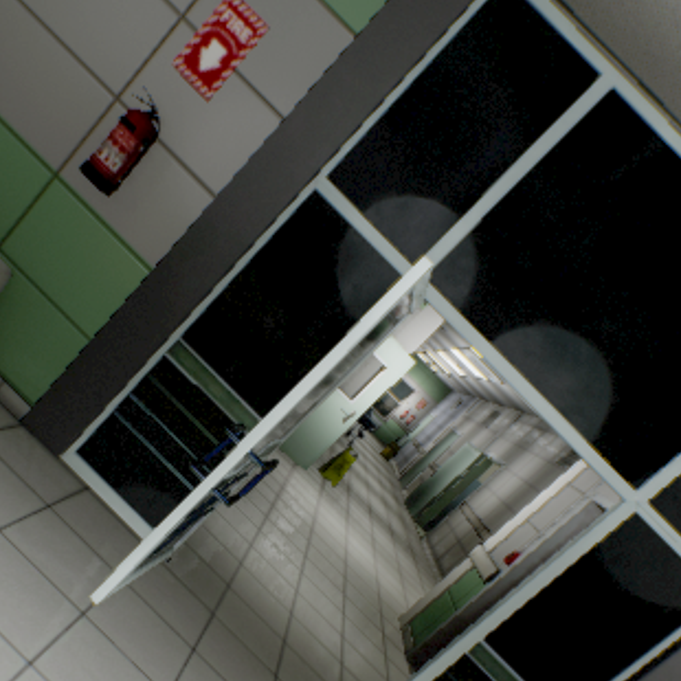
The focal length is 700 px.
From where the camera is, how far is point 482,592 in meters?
6.02

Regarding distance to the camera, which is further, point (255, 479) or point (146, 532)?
point (146, 532)

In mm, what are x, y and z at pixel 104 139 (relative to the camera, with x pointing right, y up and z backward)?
(-1242, 1011, -3799)

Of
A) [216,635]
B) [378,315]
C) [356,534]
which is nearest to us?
[378,315]

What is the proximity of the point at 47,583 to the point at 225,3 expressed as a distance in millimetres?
2909

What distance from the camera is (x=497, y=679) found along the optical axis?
3.69 meters

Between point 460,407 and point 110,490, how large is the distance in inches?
783

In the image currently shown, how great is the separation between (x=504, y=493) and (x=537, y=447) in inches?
50.7

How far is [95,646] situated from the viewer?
8.38ft

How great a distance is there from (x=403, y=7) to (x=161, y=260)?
1.64m

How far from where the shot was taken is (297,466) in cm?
943

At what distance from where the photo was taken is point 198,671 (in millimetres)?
3032

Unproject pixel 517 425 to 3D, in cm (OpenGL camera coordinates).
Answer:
(369, -192, -1552)

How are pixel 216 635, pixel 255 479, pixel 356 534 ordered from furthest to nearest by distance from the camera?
pixel 356 534, pixel 216 635, pixel 255 479

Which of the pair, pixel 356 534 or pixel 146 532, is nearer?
pixel 146 532

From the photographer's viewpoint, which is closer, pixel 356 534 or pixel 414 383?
pixel 356 534

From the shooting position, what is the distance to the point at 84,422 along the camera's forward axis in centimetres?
373

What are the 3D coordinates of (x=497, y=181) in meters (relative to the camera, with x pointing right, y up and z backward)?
(0.73, 0.72, -3.77)

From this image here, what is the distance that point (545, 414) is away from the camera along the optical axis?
372cm

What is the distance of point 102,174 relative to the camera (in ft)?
11.8

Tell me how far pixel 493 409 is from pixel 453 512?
18.7 feet

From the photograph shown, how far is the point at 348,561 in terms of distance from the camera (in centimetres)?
730

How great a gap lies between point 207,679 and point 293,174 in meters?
2.52
